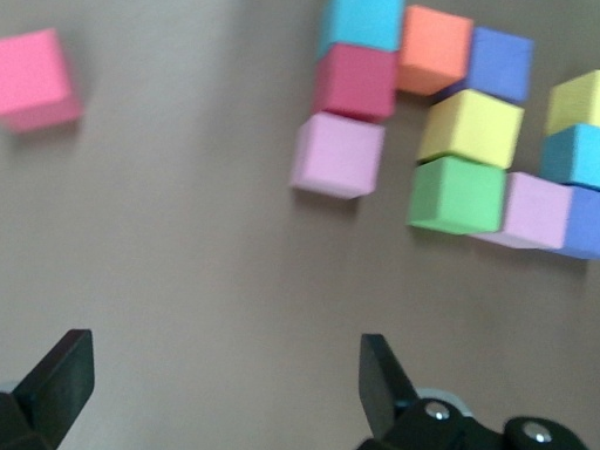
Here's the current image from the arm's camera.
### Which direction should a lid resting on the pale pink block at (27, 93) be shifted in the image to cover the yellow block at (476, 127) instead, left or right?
Right.

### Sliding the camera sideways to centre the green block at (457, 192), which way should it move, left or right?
Right.

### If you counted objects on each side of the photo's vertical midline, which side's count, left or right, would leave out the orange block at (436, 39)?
Left.

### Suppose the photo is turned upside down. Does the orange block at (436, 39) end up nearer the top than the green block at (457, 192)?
No.

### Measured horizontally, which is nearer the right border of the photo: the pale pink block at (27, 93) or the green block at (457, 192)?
The green block.

